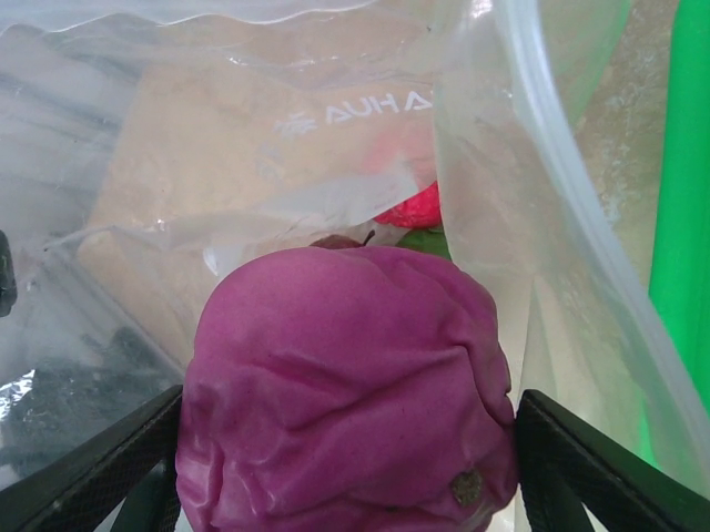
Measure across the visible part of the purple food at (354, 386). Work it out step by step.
True size ≈ 6.9 cm
Endpoints: (184, 386), (509, 386)
Apparent size = 509 − 184 = 325 px
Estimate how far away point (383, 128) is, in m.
0.367
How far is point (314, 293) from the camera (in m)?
0.088
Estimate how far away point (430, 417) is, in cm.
8.2
